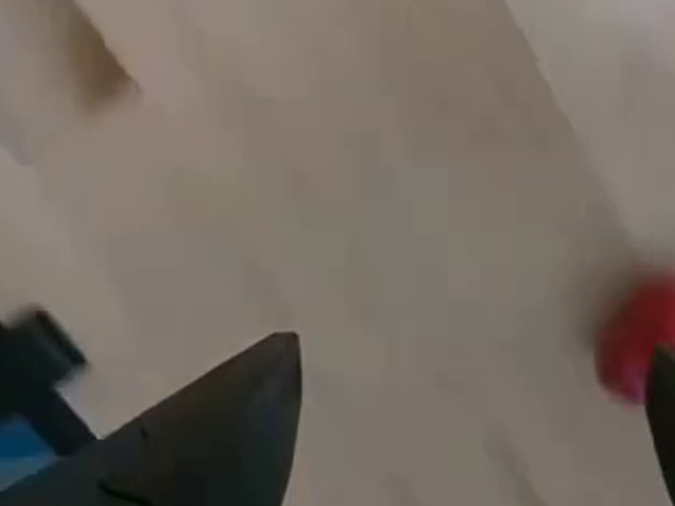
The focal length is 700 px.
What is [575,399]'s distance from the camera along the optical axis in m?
0.20

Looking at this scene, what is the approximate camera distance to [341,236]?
0.643 feet

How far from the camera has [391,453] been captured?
222mm

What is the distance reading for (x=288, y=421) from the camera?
9.8 centimetres

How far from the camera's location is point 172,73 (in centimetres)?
18.9

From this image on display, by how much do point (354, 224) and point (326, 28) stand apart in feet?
0.17

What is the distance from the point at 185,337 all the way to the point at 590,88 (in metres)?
0.14

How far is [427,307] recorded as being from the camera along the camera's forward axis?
19.8 cm

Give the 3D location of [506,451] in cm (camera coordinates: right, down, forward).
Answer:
(5.3, 6.1, 21.1)

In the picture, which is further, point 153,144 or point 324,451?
point 324,451

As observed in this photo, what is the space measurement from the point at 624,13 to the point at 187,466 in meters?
0.14

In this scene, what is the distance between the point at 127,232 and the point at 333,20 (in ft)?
0.29

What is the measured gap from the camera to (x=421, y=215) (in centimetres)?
18.8

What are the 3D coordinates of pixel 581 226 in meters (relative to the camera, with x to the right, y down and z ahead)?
(0.064, -0.007, 0.178)

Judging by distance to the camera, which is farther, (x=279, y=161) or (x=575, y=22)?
(x=279, y=161)

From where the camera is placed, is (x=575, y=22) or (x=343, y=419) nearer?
(x=575, y=22)

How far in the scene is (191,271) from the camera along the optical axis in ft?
0.70
